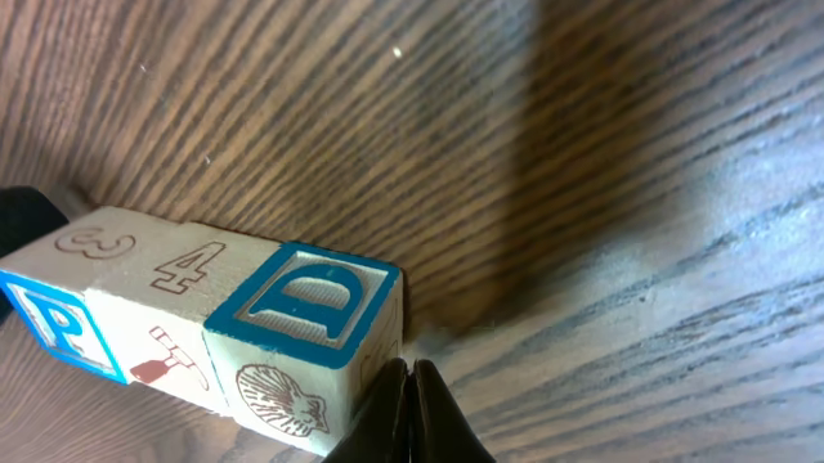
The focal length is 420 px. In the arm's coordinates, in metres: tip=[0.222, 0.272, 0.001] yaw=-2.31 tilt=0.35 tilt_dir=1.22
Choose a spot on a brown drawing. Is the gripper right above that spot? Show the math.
Brown drawing: at (290, 409)
Spot straight below the gripper: (421, 348)
Gap right in the image ≈ -0.018 m
Gap up in the image ≈ 0.006 m, ignoring height (the point only appears below the landing spot because of the viewpoint)
Image right, in the arm's axes = (cos(yaw), sin(yaw)) = (cos(-2.31), sin(-2.31)) = (-0.674, -0.739)
Image up, in the arm's axes = (-sin(yaw), cos(yaw)) = (0.739, -0.674)
Move = gap right × image right + gap up × image up = -0.018 × (-0.674, -0.739) + 0.006 × (0.739, -0.674) = (0.017, 0.009) m
Goal = tip + move = (0.222, 0.272) + (0.017, 0.009) = (0.239, 0.281) m
Distance to move = √(0.017² + 0.009²) = 0.019 m
Lined up (within 0.02 m)? 0.019 < 0.02, so yes
